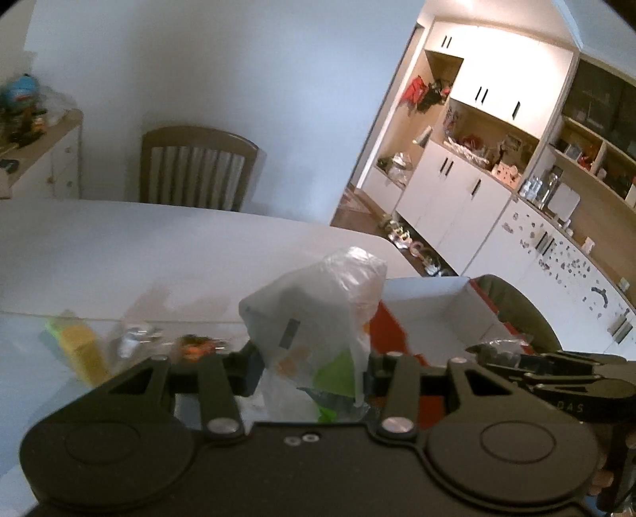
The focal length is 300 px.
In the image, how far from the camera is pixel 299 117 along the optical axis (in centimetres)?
116.1

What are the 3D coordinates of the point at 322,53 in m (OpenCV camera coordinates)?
(0.036, -0.898, 0.980)

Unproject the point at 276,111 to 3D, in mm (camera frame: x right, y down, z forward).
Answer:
(-157, -667, 1109)

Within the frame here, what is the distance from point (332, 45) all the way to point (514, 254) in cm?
172.5

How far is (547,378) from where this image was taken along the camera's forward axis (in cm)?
14.8

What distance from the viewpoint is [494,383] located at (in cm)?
7.5

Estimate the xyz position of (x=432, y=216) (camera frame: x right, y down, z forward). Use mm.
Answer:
(1028, -469, 2388)

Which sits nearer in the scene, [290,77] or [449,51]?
[290,77]

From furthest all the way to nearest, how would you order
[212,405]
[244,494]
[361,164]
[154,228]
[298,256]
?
[361,164] → [298,256] → [154,228] → [212,405] → [244,494]

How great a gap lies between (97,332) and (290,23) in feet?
3.924

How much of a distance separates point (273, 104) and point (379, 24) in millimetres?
615

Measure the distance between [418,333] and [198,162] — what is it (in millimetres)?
1001

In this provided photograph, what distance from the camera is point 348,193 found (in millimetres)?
3181

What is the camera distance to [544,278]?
150.7cm

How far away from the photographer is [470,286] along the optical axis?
522mm

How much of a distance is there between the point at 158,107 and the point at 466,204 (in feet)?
7.094

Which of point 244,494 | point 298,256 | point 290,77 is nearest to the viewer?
point 244,494

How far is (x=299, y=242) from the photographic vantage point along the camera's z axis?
2.025ft

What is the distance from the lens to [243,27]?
31.87 inches

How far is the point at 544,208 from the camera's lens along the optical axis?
1.662m

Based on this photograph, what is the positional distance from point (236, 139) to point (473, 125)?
91.49 inches

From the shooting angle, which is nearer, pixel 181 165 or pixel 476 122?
pixel 181 165

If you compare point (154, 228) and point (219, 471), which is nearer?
point (219, 471)
